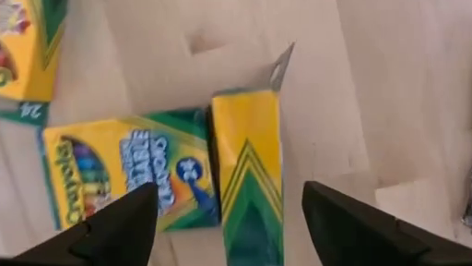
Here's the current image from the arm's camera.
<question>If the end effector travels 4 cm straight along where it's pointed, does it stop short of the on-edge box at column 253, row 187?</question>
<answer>no</answer>
